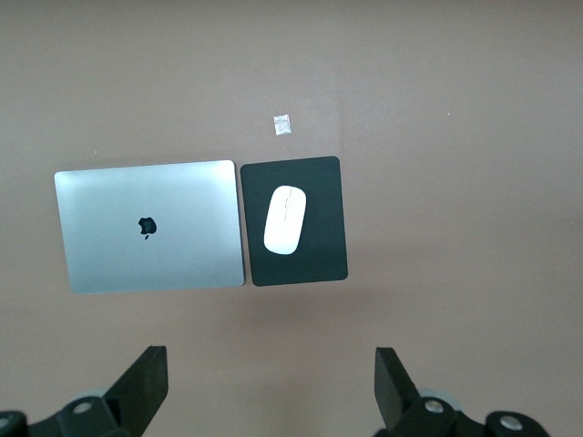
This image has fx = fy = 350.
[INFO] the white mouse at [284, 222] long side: 11.3 cm.
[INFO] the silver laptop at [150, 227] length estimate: 30.6 cm.
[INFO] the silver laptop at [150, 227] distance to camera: 59.0 cm.
